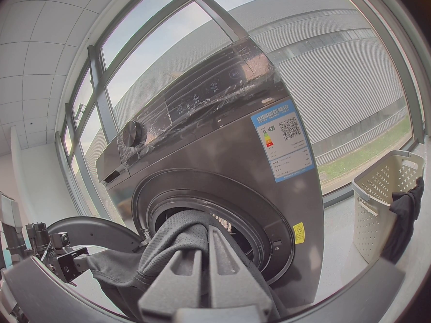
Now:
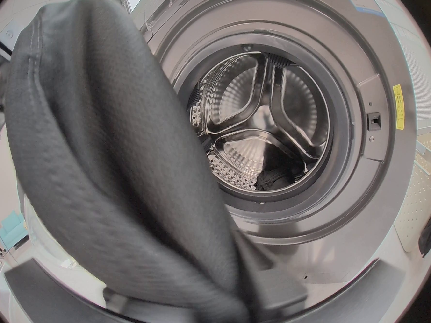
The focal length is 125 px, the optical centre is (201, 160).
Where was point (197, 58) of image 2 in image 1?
[166, 206]
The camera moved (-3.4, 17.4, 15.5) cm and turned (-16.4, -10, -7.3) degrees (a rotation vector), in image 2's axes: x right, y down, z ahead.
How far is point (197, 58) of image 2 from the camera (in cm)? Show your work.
In image 1: (166, 206)
Lens distortion: too large to triangulate
Depth by eye ≈ 16.1 cm
